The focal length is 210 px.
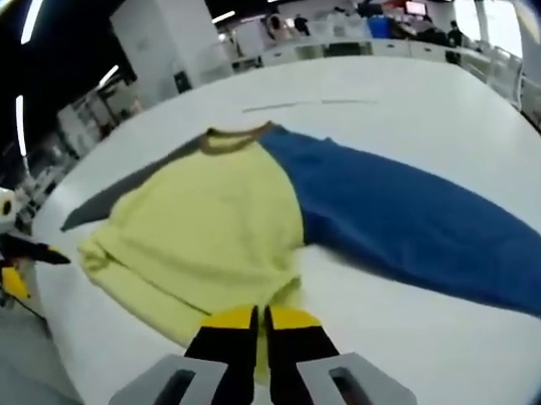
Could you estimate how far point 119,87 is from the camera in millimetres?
3711

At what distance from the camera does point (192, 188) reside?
0.264 m

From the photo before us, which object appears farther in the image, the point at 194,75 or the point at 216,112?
the point at 194,75

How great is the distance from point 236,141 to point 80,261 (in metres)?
0.317

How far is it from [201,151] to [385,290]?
328 mm

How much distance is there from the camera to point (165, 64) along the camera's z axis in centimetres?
220.9

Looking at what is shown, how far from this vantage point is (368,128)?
26.0 cm

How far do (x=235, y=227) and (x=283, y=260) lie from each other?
2.38 inches

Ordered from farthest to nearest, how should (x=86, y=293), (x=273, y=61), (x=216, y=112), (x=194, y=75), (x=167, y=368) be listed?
(x=194, y=75), (x=273, y=61), (x=216, y=112), (x=86, y=293), (x=167, y=368)

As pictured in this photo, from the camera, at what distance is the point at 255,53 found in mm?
1974

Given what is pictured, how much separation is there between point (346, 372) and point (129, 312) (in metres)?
0.202

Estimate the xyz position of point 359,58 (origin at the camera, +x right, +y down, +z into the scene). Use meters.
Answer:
(0.356, -0.571, 0.651)

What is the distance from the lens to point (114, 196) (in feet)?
1.148

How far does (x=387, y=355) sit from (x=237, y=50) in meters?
2.781

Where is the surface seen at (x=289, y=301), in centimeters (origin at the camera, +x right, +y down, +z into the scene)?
(1.3, 6.6, 13.2)

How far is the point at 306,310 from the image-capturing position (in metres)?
0.126

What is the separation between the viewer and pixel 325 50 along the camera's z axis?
2454mm

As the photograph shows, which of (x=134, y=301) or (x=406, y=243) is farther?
(x=134, y=301)

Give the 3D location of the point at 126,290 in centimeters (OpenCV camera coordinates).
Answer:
(-15.0, 9.1, 17.1)

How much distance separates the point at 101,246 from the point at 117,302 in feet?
0.297

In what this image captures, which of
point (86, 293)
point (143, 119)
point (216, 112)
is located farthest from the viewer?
point (143, 119)

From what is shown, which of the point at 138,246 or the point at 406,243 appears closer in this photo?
the point at 406,243

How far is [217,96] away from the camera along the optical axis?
666 mm
